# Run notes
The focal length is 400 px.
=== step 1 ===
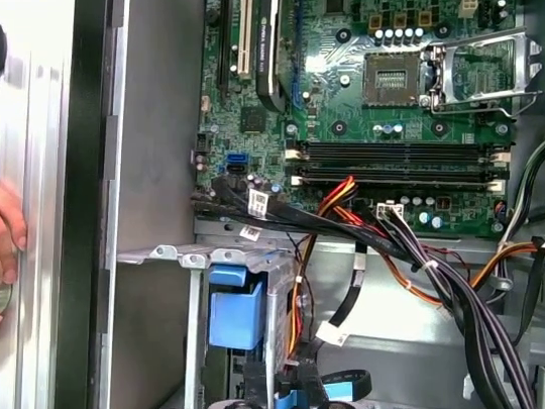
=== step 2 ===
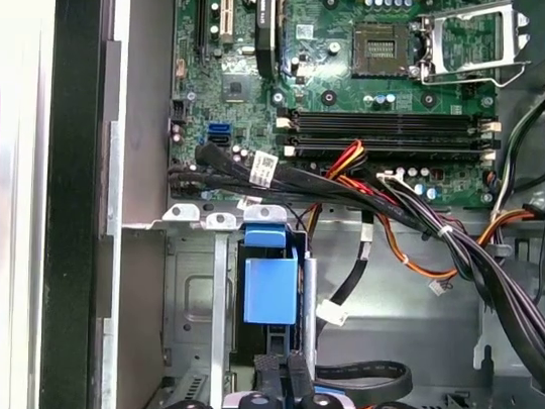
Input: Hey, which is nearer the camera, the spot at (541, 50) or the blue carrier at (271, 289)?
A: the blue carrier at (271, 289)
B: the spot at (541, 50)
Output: A
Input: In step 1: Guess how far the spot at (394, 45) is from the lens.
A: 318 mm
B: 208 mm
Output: A
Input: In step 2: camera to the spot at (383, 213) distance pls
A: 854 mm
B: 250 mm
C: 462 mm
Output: B
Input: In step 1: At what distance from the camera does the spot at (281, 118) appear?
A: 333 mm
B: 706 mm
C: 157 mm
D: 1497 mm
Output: A
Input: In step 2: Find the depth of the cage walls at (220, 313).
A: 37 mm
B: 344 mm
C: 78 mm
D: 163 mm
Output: D
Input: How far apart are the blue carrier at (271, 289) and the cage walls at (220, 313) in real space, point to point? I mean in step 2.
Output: 24 mm.
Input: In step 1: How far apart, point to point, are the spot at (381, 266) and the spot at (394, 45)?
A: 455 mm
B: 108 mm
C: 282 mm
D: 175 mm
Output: D
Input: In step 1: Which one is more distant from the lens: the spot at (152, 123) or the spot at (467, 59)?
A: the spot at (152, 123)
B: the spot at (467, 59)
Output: B
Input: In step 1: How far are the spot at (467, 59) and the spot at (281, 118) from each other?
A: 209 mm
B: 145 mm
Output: B
